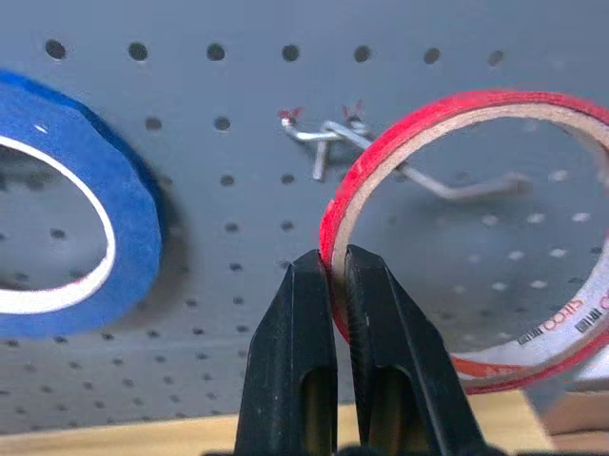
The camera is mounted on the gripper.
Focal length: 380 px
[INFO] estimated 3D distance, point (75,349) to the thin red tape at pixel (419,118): 200 mm
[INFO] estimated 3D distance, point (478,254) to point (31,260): 198 mm
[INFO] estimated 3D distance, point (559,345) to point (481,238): 71 mm
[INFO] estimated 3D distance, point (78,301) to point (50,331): 28 mm
